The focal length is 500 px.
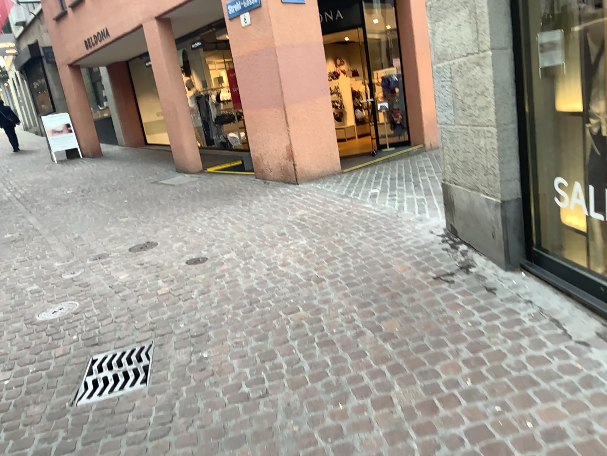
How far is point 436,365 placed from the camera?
2373 mm

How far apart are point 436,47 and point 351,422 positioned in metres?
2.72

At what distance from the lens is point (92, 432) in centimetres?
231

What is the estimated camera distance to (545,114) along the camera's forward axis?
2828 mm

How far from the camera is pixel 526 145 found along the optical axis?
307cm

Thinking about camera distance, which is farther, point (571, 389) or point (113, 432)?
point (113, 432)

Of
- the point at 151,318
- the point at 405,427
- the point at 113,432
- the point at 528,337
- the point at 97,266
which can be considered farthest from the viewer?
the point at 97,266

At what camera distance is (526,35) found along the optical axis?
2.88 meters

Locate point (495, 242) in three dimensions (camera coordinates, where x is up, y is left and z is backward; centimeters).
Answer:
(-9, -129, -330)

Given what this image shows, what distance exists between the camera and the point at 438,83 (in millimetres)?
3707

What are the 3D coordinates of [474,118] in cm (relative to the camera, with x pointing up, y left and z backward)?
(71, -114, -327)

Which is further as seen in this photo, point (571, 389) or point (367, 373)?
point (367, 373)

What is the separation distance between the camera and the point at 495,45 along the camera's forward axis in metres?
2.90

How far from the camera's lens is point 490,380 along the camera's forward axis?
2205 millimetres

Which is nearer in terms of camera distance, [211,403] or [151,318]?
[211,403]

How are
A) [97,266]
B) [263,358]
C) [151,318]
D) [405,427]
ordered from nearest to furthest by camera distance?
[405,427] < [263,358] < [151,318] < [97,266]

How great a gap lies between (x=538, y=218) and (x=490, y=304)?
710mm

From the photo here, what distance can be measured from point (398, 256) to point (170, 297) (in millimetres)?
1728

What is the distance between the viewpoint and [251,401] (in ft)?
7.72

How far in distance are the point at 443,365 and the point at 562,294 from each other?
3.06ft

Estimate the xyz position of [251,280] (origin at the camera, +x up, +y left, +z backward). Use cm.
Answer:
(-39, 35, -380)

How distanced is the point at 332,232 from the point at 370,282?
46.8 inches

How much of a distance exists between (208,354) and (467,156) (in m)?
2.14
